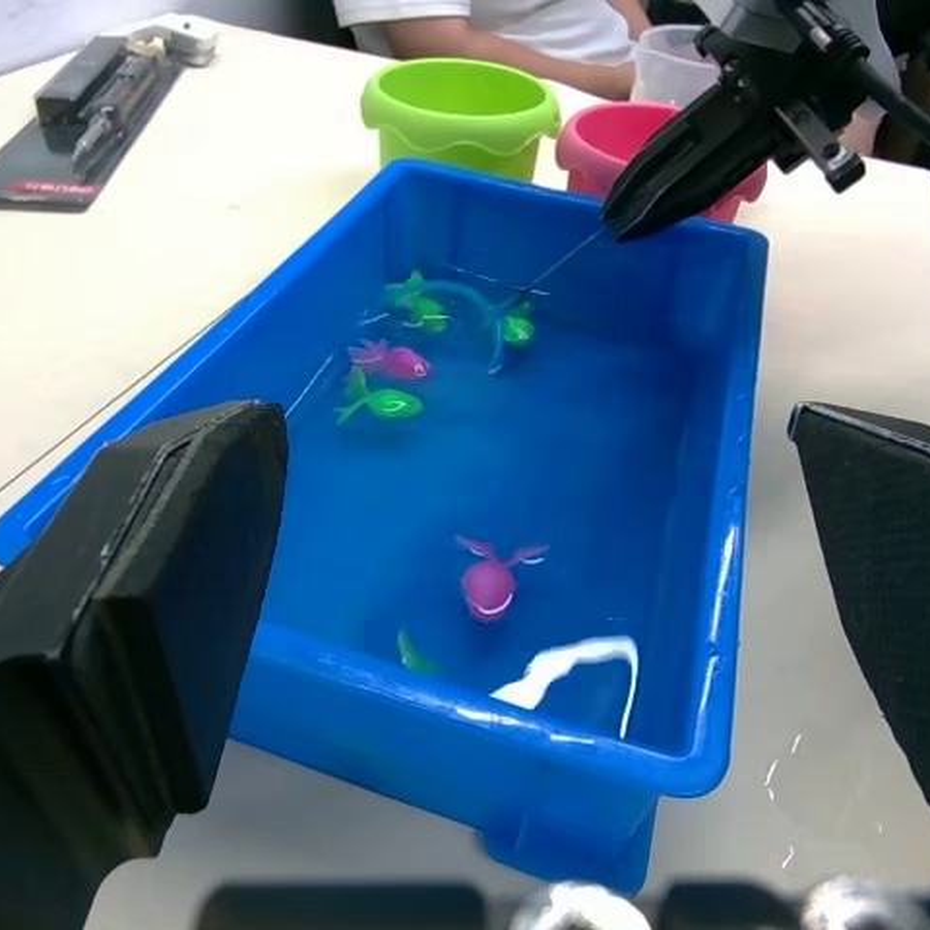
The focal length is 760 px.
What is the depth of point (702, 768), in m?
0.15
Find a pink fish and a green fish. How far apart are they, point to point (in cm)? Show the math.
Pink fish: at (400, 363), depth ≈ 34.2 cm
Green fish: at (392, 405), depth ≈ 32.4 cm
Gap across the image ≈ 2.1 cm
Depth gap = 34.2 − 32.4 = 1.8 cm
Straight-line distance = √(gap across the image² + depth gap²) = √(2.1² + 1.8²) = 2.8 cm
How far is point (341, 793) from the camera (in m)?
0.21
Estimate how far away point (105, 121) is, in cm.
53.3
